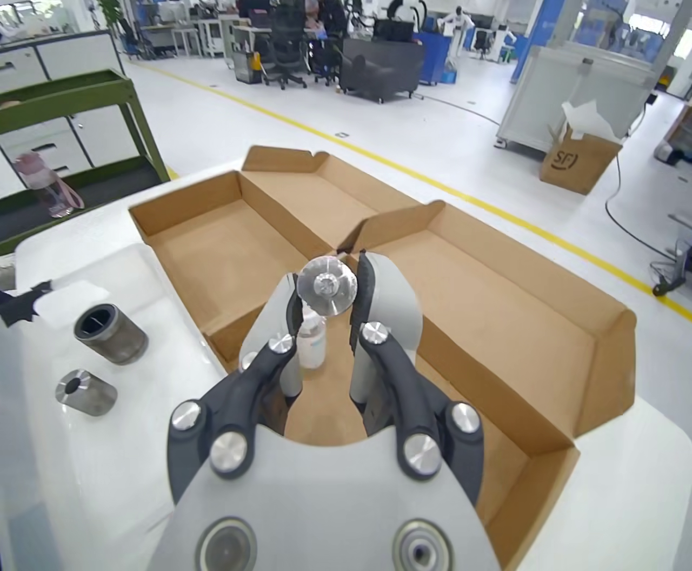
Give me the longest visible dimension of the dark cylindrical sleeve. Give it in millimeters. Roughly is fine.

83

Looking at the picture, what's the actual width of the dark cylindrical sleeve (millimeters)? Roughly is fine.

53

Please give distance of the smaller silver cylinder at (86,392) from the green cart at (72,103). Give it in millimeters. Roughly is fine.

757

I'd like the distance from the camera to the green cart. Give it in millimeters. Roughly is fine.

589

